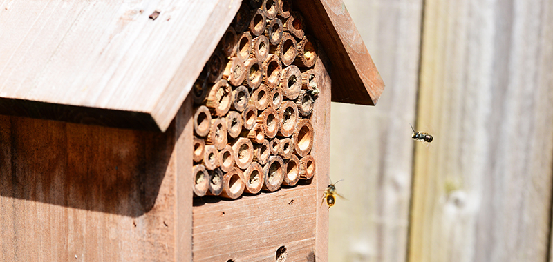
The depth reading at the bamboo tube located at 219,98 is 350 millimeters.
